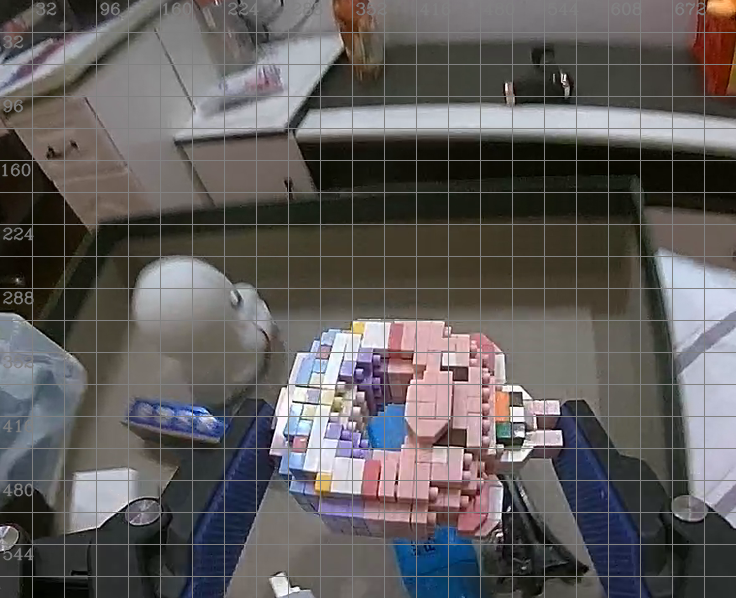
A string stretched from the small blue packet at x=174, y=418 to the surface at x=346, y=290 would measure 10.2 cm.
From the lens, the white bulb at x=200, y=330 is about 20.4 cm away.
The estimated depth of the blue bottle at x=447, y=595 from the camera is 14.5 cm.
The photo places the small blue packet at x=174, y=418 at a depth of 21.2 cm.
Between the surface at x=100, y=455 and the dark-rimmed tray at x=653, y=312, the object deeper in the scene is the surface at x=100, y=455.
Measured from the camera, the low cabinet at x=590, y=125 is 76.6 cm away.
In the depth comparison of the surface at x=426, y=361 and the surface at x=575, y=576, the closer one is the surface at x=426, y=361.
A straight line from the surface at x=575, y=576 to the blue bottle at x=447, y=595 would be 4.6 cm long.
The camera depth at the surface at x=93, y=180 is 100.3 cm.
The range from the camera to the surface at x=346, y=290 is 25.3 cm.
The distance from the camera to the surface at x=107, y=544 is 6.8 cm.
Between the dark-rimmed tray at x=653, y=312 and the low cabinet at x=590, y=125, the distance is 72.3 cm.
